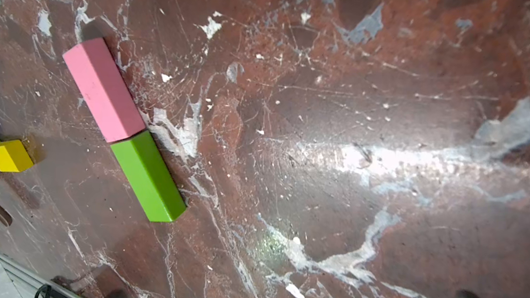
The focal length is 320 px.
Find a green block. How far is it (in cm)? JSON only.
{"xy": [148, 176], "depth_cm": 21.4}
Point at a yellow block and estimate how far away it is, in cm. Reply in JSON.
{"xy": [12, 154], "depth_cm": 33.9}
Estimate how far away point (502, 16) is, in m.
0.10
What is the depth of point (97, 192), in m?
0.30
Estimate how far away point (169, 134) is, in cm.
21.0
